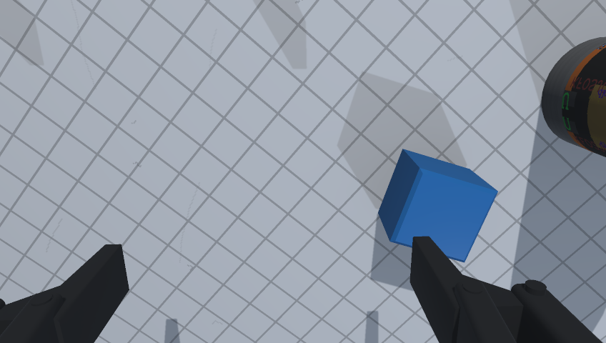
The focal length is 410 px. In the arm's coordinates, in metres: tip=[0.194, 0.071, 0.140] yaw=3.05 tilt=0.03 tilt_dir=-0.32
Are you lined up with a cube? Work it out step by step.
Cube: at (435, 204)
Spot straight below the gripper: (280, 196)
Offset right in the picture ≈ 0.061 m
Offset up in the picture ≈ 0.009 m
Picture right, in the arm's axes = (cos(yaw), sin(yaw)) = (cos(3.05), sin(3.05)) = (-0.996, 0.091)
Picture up, in the arm's axes = (-sin(yaw), cos(yaw)) = (-0.091, -0.996)
Move = offset right × picture right + offset up × picture up = 0.061 × (-0.996, 0.091) + 0.009 × (-0.091, -0.996) = (-0.062, -0.003) m
Target = tip + move = (0.194, 0.071) + (-0.062, -0.003) = (0.132, 0.068) m
Distance to move = √((-0.062)² + (-0.003)²) = 0.062 m
Lined up (within 0.02 m)? 0.062 ≥ 0.02, so no
